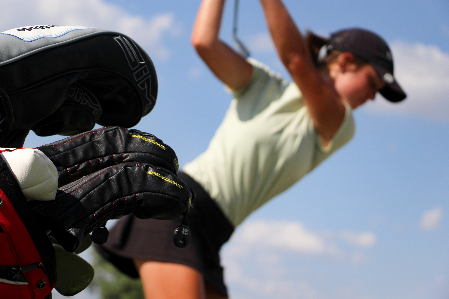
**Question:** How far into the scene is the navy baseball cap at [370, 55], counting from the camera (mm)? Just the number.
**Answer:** 1937

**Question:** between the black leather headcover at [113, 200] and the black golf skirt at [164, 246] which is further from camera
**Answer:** black golf skirt

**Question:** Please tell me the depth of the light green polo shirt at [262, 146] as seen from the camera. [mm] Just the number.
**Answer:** 1700

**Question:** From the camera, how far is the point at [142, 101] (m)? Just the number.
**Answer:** 1.214

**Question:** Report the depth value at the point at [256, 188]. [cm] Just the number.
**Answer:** 172.9

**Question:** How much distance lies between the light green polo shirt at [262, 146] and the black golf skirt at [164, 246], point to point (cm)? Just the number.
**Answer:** 35.2

